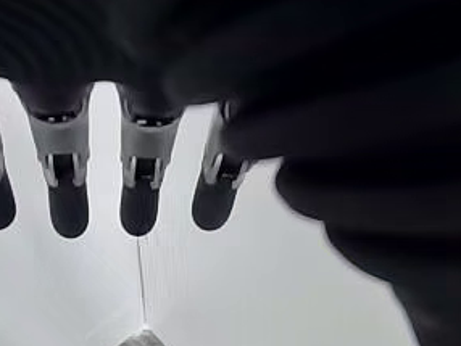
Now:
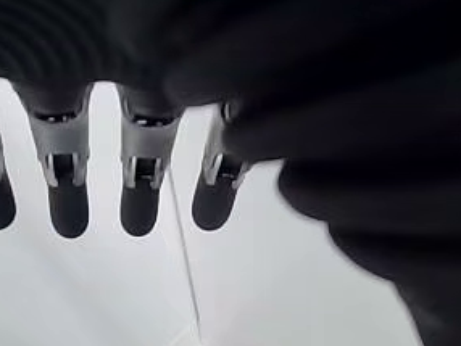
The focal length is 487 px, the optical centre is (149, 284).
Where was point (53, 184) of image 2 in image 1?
on the gripper
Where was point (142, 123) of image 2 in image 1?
on the gripper
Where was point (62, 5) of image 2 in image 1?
on the gripper
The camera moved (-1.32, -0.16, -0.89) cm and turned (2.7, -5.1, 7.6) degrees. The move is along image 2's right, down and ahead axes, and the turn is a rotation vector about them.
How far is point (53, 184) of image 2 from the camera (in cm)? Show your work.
In image 1: it moves with the camera, so can't triangulate
Depth by eye ~ 16.7 cm
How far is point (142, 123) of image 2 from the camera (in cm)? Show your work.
In image 1: it moves with the camera, so can't triangulate
Depth by eye ~ 13.9 cm
